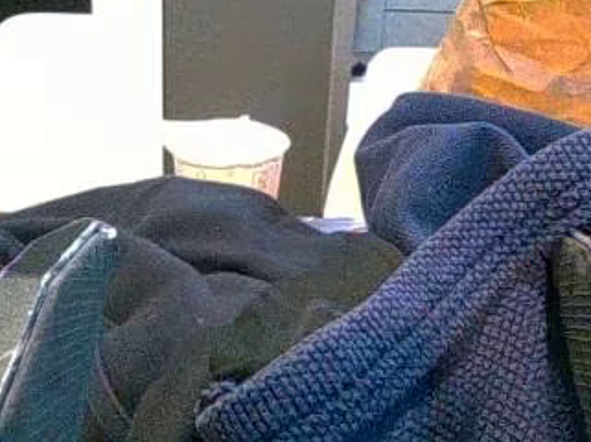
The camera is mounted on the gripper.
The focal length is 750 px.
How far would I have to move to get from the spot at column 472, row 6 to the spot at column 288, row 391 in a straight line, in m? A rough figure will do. Around 0.35 m, point to point.
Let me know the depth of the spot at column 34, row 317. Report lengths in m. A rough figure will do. Roughly 0.08 m from the viewpoint.
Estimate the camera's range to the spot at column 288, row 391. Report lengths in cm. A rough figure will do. Its depth is about 9 cm.
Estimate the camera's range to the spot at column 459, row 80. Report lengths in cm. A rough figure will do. I'd say 41 cm.
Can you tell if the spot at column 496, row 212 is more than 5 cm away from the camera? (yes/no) yes
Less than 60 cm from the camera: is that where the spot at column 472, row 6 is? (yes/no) yes
